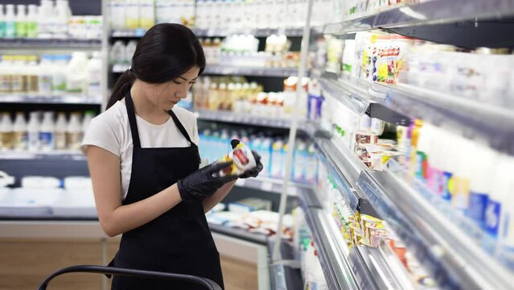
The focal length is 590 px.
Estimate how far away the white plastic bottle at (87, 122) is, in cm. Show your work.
Opposite edges: (94, 113), (83, 134)
Real size ≈ 17.9 cm
Size in pixels = √((94 − 83)² + (134 − 113)²) = 24 px
Depth = focal length × real size / size in pixels = 590 × 17.9 / 24 = 440.0 cm
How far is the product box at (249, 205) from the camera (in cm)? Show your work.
Opposite edges: (227, 204), (272, 204)
Real size ≈ 33.0 cm
Size in pixels = 272 − 227 = 45 px
Depth = focal length × real size / size in pixels = 590 × 33.0 / 45 = 432.7 cm
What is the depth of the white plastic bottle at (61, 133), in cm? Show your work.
Opposite edges: (61, 112), (59, 149)
Real size ≈ 28.7 cm
Size in pixels = √((61 − 59)² + (149 − 112)²) = 37 px
Depth = focal length × real size / size in pixels = 590 × 28.7 / 37 = 457.6 cm
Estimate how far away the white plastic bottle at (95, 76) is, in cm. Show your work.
Opposite edges: (94, 51), (93, 96)
Real size ≈ 33.2 cm
Size in pixels = √((94 − 93)² + (96 − 51)²) = 45 px
Depth = focal length × real size / size in pixels = 590 × 33.2 / 45 = 435.3 cm
